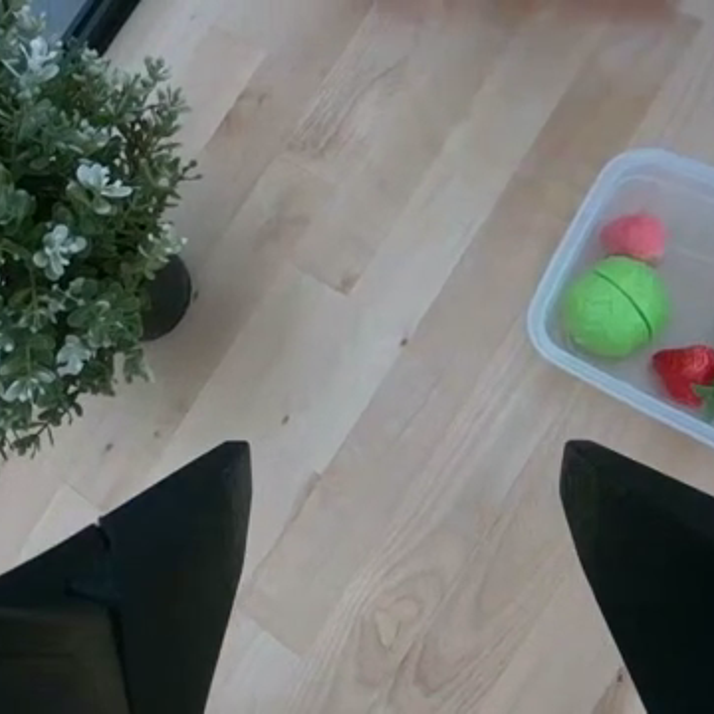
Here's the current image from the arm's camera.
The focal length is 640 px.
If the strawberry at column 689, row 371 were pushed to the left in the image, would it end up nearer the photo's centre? yes
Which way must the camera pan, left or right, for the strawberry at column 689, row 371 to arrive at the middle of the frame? right
